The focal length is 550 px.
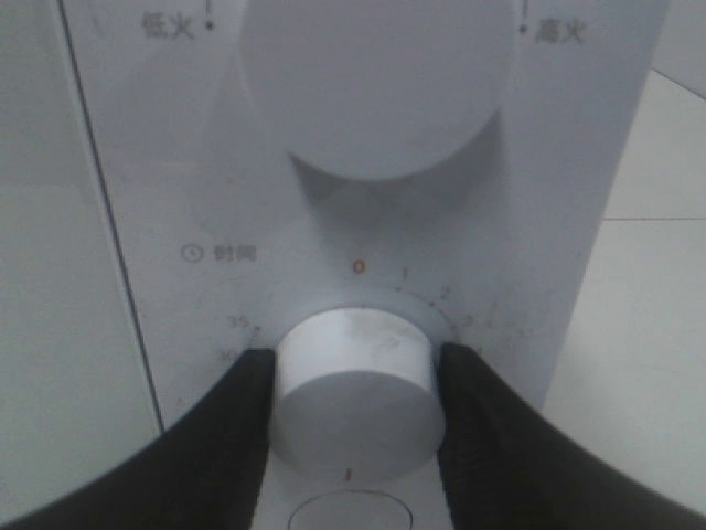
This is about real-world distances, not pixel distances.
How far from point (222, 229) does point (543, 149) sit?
5.9 centimetres

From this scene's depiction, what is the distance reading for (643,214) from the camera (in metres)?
0.39

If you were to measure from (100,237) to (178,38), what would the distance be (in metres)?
0.04

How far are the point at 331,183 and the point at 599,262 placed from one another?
0.963 ft

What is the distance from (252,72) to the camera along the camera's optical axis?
0.237ft

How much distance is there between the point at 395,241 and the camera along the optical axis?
104 millimetres

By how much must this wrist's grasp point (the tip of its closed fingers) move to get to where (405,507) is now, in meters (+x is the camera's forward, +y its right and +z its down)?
(0.024, 0.013, 0.037)

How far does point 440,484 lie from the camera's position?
141mm

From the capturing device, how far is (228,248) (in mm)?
103

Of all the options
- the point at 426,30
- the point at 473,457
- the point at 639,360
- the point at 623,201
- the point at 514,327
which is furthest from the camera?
the point at 623,201

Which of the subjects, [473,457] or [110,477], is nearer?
[110,477]

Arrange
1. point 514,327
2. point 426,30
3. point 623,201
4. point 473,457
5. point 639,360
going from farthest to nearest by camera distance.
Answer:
point 623,201
point 639,360
point 514,327
point 473,457
point 426,30

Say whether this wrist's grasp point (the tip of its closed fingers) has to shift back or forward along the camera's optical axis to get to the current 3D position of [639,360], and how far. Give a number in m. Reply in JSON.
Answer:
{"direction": "forward", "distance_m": 0.155}

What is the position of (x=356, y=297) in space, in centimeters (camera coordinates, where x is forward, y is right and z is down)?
(11.0, 0.1, 1.1)

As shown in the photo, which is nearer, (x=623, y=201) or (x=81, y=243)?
(x=81, y=243)

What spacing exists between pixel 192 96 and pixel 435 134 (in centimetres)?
3.9

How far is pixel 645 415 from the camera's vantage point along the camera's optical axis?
0.25m

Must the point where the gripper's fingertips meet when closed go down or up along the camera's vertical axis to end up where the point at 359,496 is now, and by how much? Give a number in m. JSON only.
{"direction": "down", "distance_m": 0.033}

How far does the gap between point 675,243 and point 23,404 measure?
1.231 ft

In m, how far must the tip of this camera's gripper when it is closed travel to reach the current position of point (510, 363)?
0.04

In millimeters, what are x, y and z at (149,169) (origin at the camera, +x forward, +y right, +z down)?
(93, -34, -12)

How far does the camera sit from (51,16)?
3.14 inches

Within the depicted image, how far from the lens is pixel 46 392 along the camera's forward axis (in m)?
0.12

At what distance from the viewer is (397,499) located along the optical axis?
5.60 inches

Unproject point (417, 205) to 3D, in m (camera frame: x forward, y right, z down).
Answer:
(0.100, 0.012, -0.007)

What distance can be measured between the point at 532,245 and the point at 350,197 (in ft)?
0.12

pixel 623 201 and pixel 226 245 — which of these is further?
pixel 623 201
